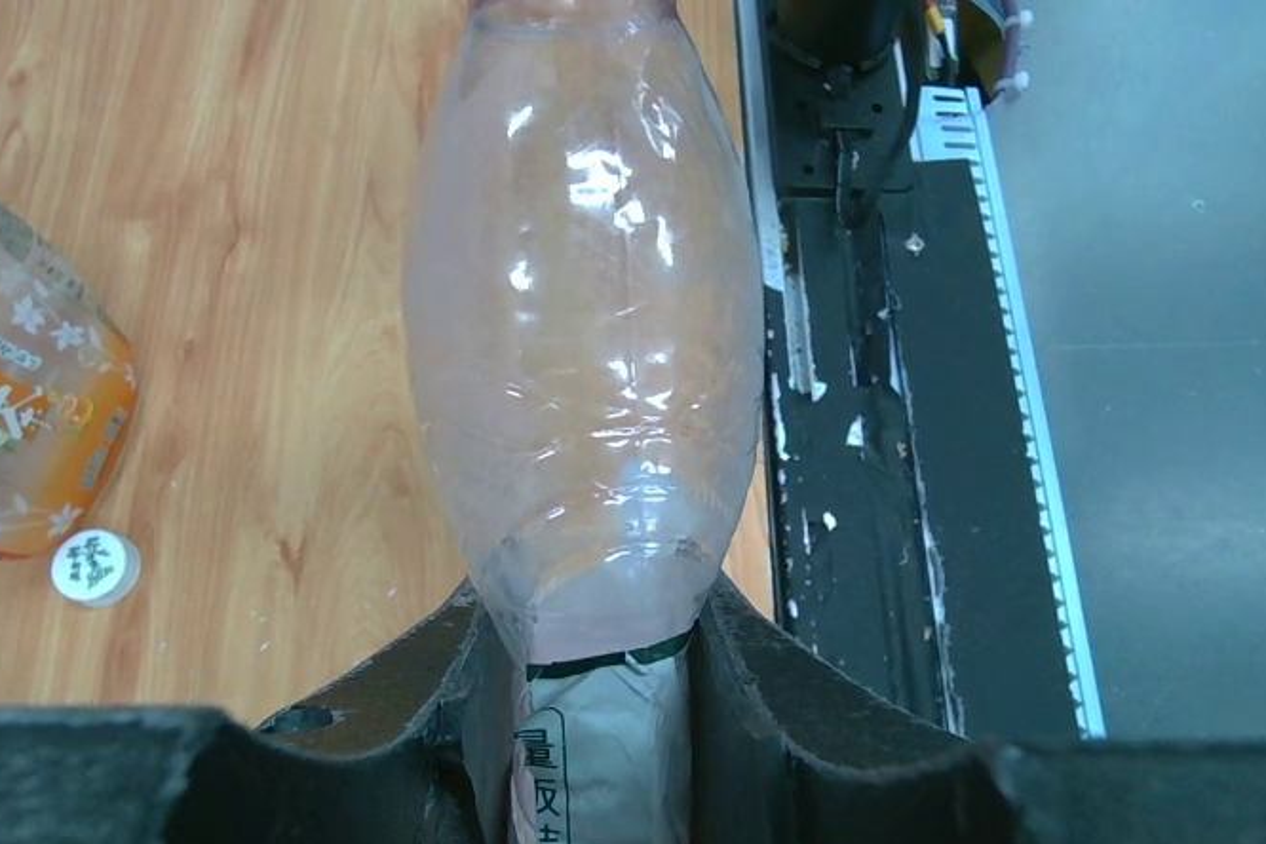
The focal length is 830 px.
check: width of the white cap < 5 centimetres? Yes.
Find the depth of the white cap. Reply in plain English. About 32.7 centimetres.
